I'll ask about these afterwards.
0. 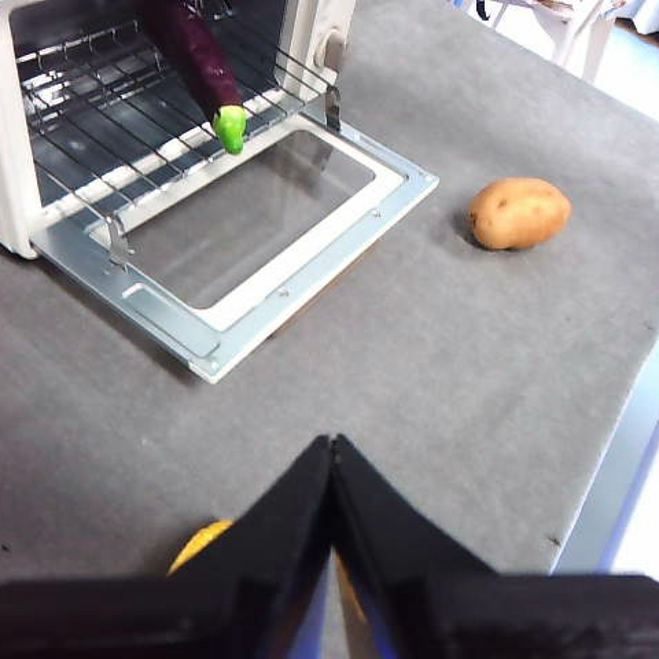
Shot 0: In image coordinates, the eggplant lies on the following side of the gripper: left.
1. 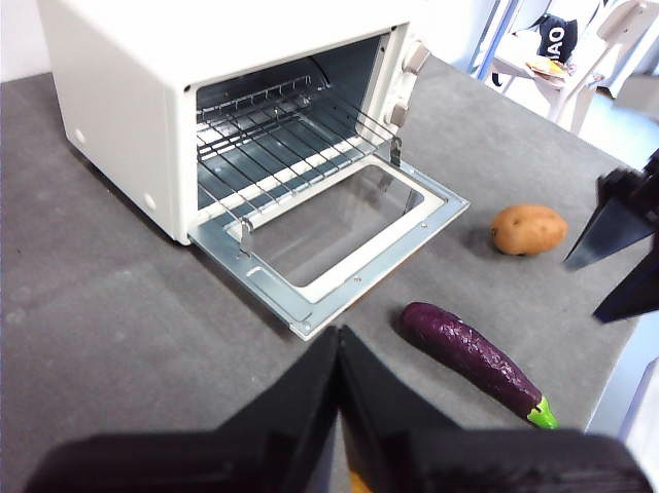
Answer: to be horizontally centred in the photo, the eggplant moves left.
